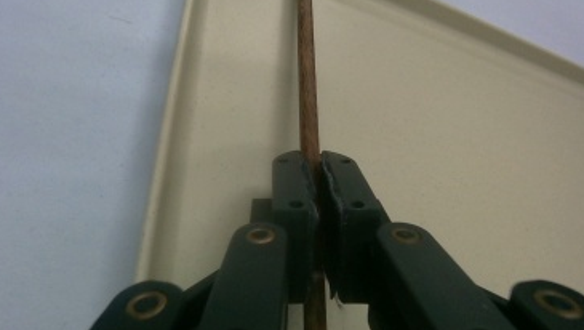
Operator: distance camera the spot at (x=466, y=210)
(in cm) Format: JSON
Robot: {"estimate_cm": 15.9}
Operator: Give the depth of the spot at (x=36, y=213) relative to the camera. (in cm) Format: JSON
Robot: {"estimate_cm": 8.6}
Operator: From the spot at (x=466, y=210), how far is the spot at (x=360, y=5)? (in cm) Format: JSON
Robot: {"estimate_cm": 12.1}
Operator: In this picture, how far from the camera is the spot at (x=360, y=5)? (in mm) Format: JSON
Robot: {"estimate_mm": 193}
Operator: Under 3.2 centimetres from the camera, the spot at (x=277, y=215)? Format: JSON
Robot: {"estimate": false}
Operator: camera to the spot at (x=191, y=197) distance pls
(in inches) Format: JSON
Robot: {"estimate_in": 4.1}
